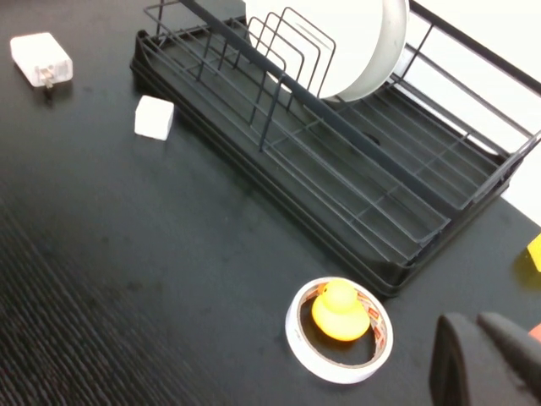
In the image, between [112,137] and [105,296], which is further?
[112,137]

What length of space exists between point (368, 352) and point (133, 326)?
0.215 metres

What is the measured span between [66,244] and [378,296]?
1.015 ft

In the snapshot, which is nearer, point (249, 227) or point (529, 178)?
point (249, 227)

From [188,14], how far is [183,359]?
525 mm

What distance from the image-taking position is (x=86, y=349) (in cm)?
41.1

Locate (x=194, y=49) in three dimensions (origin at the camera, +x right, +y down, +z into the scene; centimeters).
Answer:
(-9.9, -21.9, 68.6)

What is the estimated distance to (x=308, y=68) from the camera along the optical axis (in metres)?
0.675

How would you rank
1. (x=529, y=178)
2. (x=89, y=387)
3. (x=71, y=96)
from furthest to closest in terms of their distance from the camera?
(x=529, y=178), (x=71, y=96), (x=89, y=387)

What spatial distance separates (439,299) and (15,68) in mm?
535

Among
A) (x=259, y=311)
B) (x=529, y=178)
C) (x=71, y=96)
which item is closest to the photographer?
(x=259, y=311)

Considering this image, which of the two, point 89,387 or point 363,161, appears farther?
point 363,161

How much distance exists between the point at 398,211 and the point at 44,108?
1.360 feet

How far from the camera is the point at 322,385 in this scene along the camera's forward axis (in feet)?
1.485

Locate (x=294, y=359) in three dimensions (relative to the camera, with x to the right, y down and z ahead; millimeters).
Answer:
(23, 130, 460)

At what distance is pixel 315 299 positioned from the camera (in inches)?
19.22

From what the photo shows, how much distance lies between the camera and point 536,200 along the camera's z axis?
2.308 feet

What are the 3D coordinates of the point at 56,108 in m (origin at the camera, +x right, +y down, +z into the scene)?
(-0.230, -0.114, 0.560)

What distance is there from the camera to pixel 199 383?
16.57 inches

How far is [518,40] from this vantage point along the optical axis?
652mm

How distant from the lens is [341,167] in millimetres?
630

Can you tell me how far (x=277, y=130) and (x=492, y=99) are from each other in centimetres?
31.6

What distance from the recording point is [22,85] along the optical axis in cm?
56.7
